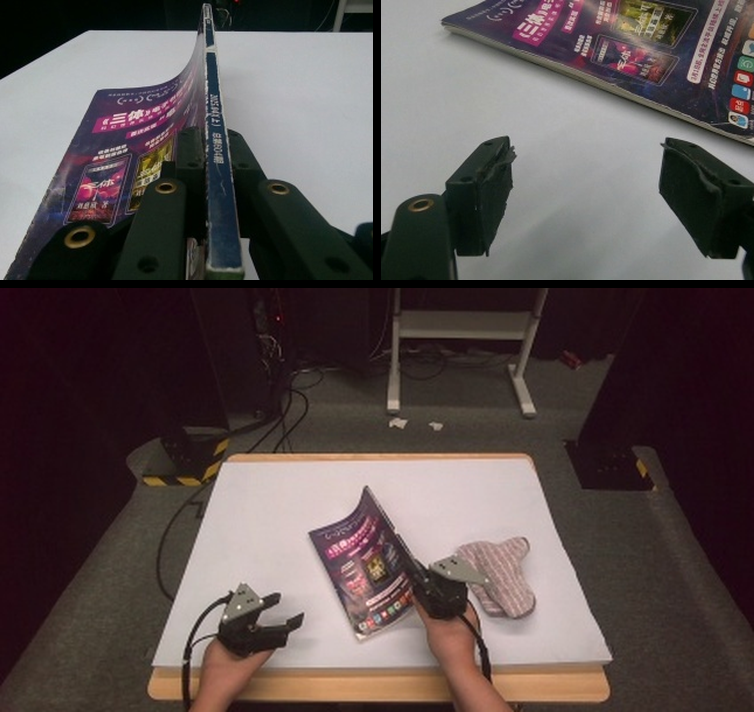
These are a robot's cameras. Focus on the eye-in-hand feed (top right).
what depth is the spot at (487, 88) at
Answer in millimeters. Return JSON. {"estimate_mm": 181}
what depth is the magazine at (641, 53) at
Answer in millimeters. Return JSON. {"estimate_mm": 220}
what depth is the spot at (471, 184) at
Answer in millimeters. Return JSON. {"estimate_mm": 65}
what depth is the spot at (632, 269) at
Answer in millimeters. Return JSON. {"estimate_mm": 118}
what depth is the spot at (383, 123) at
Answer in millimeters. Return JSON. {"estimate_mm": 152}
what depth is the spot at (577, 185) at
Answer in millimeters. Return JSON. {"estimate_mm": 142}
